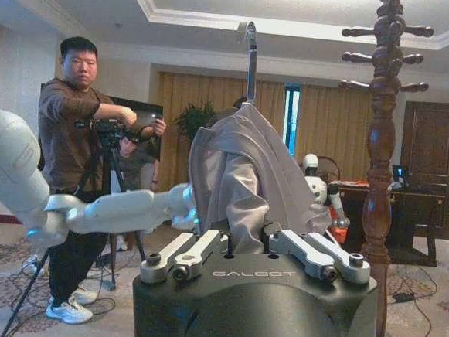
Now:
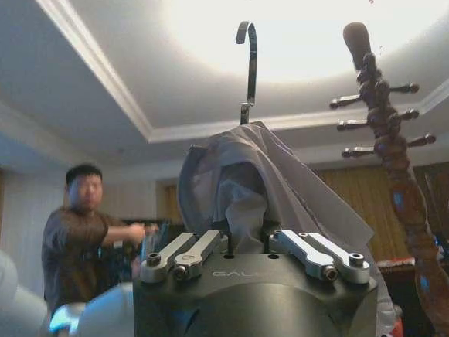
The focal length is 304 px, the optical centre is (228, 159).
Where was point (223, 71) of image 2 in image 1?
out of view
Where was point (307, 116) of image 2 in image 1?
[320, 27]
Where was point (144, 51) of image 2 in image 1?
out of view
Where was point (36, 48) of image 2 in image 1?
out of view
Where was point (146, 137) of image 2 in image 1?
[147, 16]
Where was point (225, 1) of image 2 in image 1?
out of view
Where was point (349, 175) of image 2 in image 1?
[344, 97]
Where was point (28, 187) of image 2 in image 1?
[17, 46]
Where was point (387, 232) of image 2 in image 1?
[361, 156]
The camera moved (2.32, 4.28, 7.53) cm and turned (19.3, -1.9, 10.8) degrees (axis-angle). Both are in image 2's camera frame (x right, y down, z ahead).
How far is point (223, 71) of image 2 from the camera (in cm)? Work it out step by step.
Same point in image 1: out of view, so can't triangulate
Estimated depth ≈ 268.1 cm
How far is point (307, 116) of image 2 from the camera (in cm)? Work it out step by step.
Same point in image 1: (320, 27)
Lens distortion: small
Corrected for the turn = (320, 27) rotated by (-19.3, 1.9, -10.8) degrees = (307, 121)
Parallax in y = 121 − 116 = 5 px, too small to triangulate
Estimated depth ≈ 374.5 cm
